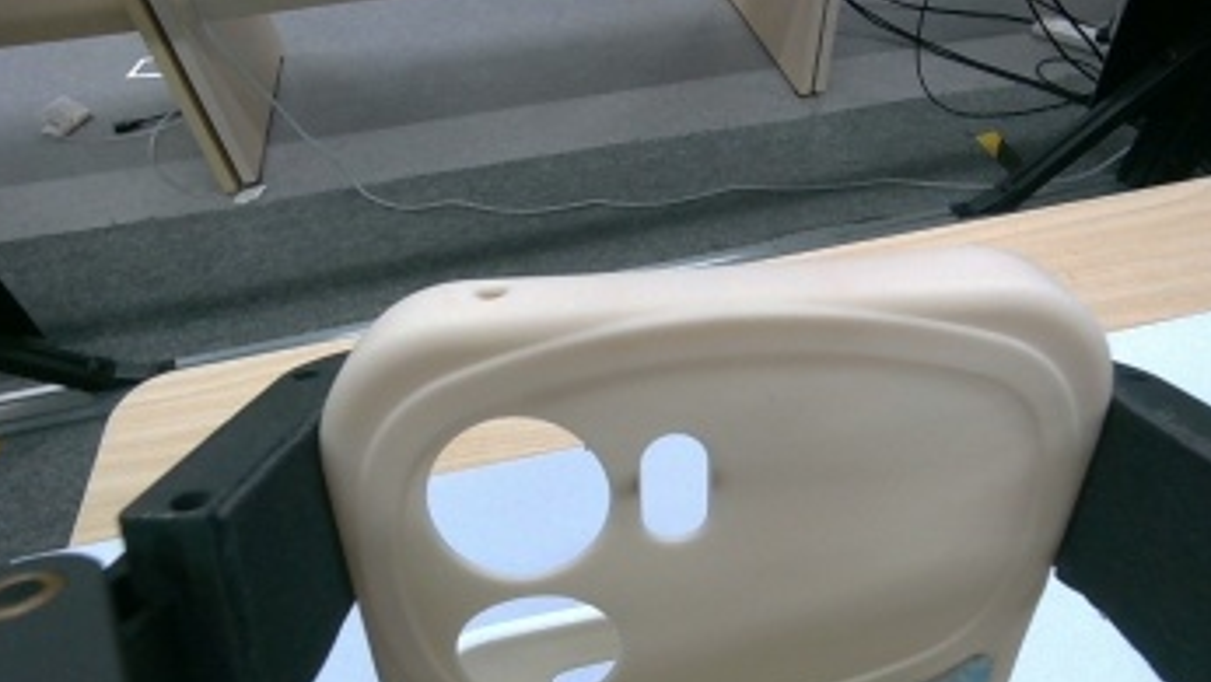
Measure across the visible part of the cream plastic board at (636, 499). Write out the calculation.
True span ~ 8.0 cm
Edges: (334, 502), (1073, 497)
Span in the image = sqrt((1073 - 334)**2 + (502 - 497)**2) = 739 px
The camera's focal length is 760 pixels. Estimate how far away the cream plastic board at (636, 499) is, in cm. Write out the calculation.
Depth = focal length * true span / span in the image = 760 * 8.0 / 739 = 8.2 cm
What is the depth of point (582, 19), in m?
1.974
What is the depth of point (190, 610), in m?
0.064
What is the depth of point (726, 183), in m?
1.492
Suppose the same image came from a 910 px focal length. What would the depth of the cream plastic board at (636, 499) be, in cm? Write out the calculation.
Depth = focal length * true span / span in the image = 910 * 8.0 / 739 = 9.9 cm
